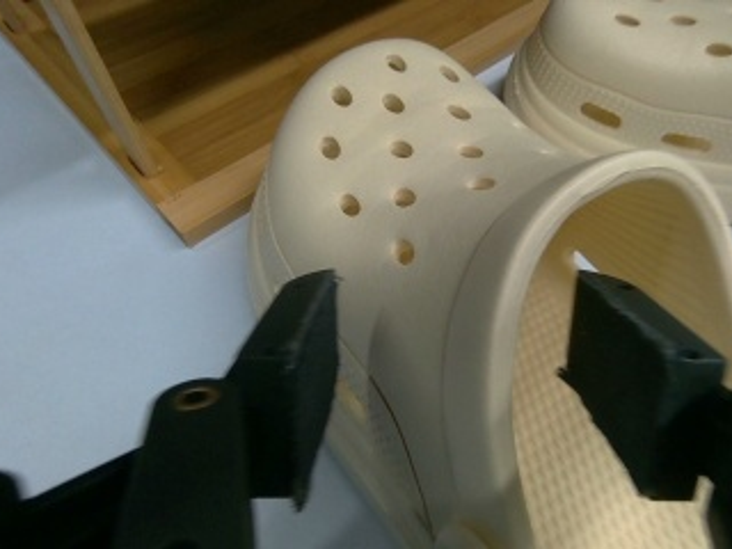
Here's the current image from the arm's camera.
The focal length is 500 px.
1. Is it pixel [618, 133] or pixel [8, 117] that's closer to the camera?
Depth-wise, of pixel [618, 133] and pixel [8, 117], the nearer is pixel [618, 133].
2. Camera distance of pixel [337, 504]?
Judging by eye, pixel [337, 504] is 16.0 cm from the camera.
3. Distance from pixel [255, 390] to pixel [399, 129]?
The actual distance between pixel [399, 129] and pixel [255, 390] is close to 11.2 cm.
